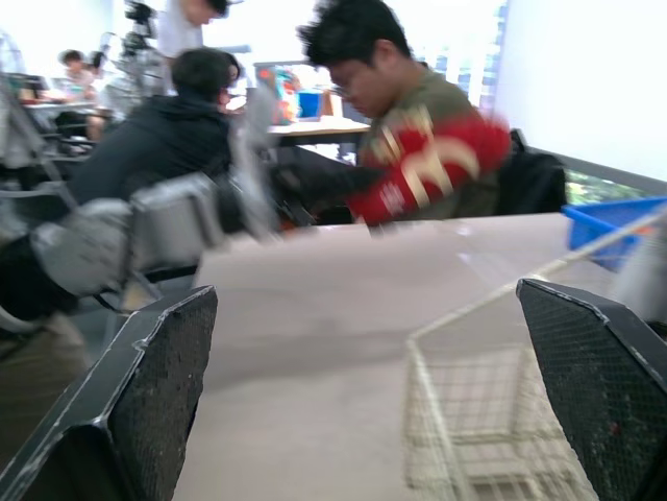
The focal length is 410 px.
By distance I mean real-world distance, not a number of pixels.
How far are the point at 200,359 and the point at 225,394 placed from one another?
0.826 feet

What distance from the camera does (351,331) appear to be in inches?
15.48

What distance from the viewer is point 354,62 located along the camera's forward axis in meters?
0.852

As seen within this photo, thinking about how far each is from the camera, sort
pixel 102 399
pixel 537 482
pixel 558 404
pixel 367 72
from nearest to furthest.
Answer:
pixel 102 399, pixel 558 404, pixel 537 482, pixel 367 72

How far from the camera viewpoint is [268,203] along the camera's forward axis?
317mm

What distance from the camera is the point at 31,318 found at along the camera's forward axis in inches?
12.14

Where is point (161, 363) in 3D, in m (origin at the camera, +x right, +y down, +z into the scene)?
(-0.029, 0.019, 0.070)

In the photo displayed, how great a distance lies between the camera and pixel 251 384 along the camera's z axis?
328 mm

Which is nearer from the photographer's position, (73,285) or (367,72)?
(73,285)

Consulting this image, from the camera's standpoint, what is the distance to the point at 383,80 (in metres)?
0.870

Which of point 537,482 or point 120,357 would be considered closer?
point 120,357

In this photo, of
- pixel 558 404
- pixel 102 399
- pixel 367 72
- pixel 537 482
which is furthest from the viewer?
pixel 367 72

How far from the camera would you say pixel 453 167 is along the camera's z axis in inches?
12.11

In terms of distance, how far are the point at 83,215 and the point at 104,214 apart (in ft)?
0.053

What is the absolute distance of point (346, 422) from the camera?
0.292 metres

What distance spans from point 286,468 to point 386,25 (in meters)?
0.851

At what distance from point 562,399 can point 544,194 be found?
2.753ft

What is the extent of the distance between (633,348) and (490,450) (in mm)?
236

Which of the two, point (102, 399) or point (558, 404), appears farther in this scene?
point (558, 404)

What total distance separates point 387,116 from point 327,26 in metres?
0.221

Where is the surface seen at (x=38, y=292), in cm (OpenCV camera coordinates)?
(-22.0, 3.0, 30.4)

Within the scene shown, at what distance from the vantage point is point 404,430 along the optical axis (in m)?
0.267

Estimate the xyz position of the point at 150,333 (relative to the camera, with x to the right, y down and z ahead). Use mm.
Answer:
(-31, 14, 69)
